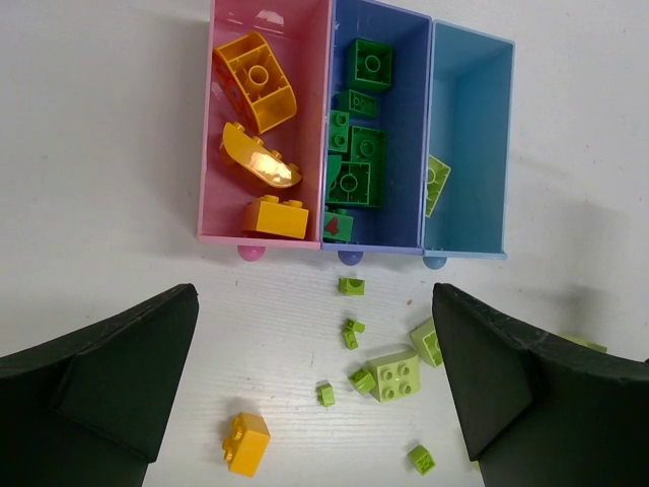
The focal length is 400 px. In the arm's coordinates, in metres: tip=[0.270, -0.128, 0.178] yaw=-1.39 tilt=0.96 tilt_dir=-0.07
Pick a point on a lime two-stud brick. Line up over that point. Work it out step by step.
Lime two-stud brick: at (420, 457)
Going straight down, the gripper lands at: (246, 274)
Error right in the picture ≈ 0.153 m
Error up in the picture ≈ -0.165 m
Picture right, in the arm's axes = (cos(yaw), sin(yaw)) = (cos(-1.39), sin(-1.39)) = (0.180, -0.984)
Picture up, in the arm's axes = (-sin(yaw), cos(yaw)) = (0.984, 0.180)
Move = error right × picture right + error up × picture up = 0.153 × (0.180, -0.984) + (-0.165) × (0.984, 0.180) = (-0.135, -0.180) m
New position = tip + move = (0.270, -0.128) + (-0.135, -0.180) = (0.135, -0.308) m
Distance to move = √((-0.135)² + (-0.180)²) = 0.225 m
Already lined up (within 0.02 m)? 0.225 ≥ 0.02, so no
